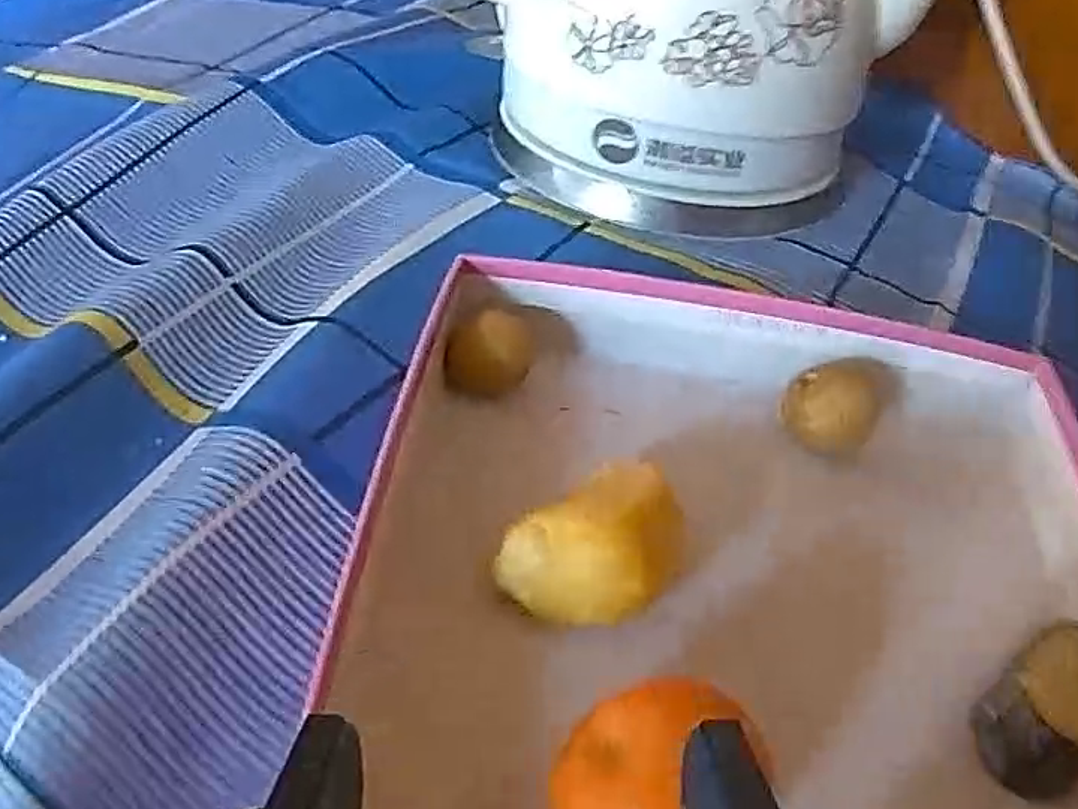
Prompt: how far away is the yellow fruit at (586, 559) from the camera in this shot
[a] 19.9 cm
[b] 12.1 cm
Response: [a]

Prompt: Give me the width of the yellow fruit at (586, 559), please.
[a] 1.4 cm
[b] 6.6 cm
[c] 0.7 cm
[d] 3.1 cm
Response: [d]

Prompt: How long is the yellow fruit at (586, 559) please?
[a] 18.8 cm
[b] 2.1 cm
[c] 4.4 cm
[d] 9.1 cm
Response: [c]

